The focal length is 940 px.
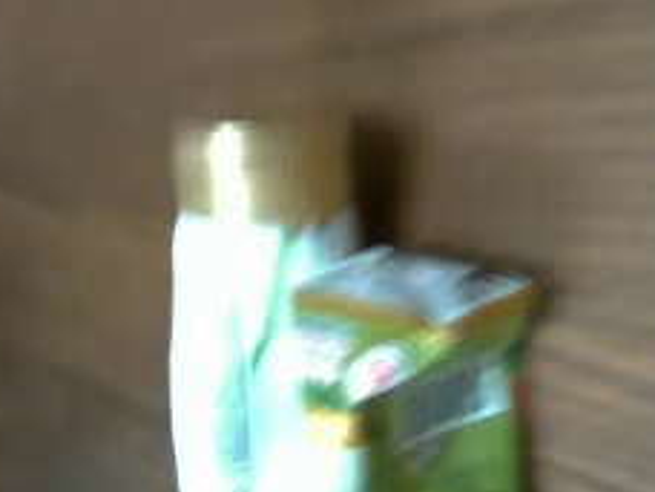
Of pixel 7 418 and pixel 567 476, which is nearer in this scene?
pixel 567 476

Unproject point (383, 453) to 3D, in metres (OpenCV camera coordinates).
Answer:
(0.014, 0.050, 0.224)

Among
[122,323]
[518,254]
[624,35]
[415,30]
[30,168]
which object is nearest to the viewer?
[624,35]

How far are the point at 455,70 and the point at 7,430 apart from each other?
0.31 metres

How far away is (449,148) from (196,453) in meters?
0.12

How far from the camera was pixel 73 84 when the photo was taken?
407 millimetres

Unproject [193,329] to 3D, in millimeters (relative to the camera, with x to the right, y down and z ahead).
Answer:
(-36, 24, 267)

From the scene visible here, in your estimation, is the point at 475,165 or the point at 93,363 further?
the point at 93,363

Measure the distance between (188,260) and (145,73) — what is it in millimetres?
131

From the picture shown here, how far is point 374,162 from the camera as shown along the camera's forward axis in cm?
29.3

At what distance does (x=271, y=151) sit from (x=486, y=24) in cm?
7.0

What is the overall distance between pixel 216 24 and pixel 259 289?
0.12 meters

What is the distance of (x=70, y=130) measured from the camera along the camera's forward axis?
0.41m

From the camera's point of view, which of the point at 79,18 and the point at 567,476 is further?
the point at 79,18

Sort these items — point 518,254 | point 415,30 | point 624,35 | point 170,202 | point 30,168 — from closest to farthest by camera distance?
point 624,35
point 518,254
point 415,30
point 170,202
point 30,168

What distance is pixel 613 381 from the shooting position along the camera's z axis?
9.36 inches

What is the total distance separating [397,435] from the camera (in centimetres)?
22.6

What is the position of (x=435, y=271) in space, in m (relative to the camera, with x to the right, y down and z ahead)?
(0.028, 0.007, 0.239)

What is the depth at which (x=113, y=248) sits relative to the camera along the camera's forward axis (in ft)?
1.30

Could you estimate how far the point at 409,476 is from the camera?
0.756ft

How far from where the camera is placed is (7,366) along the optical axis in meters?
0.47

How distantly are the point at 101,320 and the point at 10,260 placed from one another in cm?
7.6

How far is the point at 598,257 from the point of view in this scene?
0.784 ft
